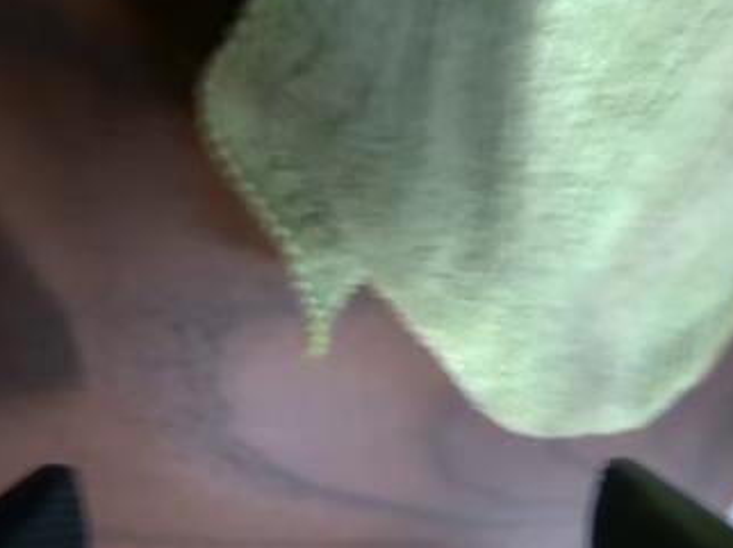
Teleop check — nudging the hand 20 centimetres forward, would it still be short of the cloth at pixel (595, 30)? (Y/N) N.
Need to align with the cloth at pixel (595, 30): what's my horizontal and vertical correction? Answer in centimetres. Right: 5.2 centimetres / up: 4.6 centimetres.
